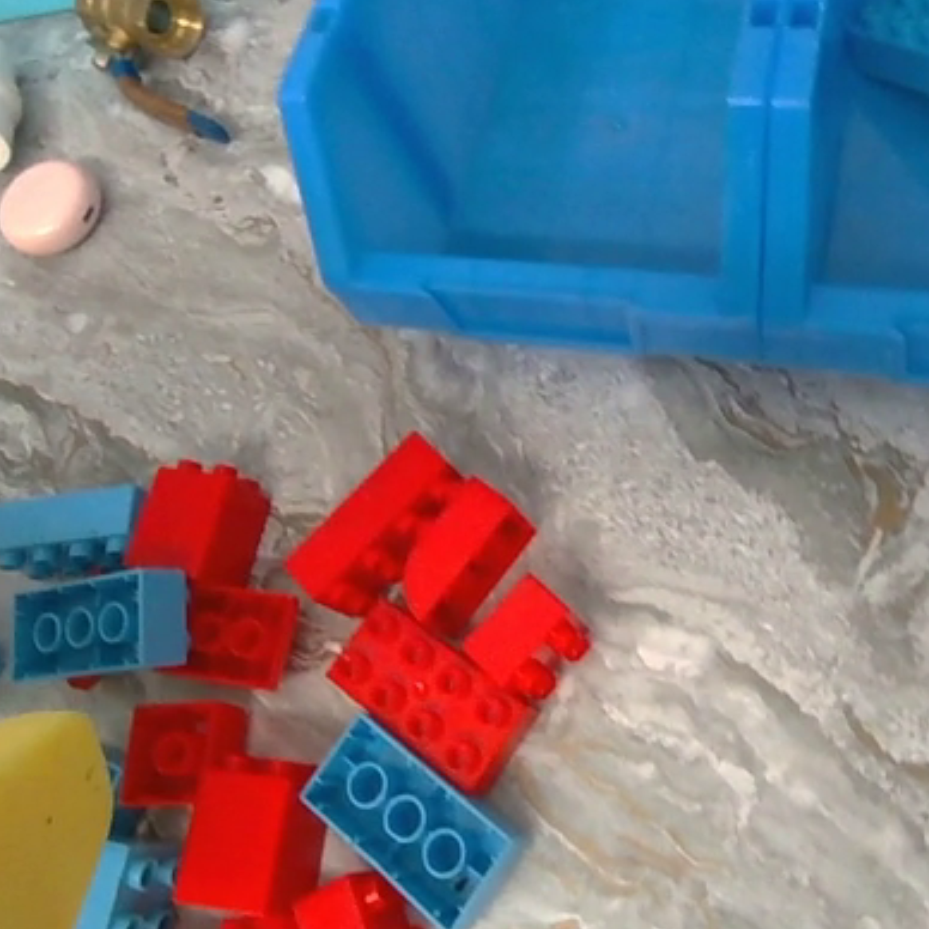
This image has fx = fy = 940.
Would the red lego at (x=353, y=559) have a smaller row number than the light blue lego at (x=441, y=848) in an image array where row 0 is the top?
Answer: Yes
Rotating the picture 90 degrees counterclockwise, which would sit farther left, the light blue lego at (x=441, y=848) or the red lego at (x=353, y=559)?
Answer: The red lego
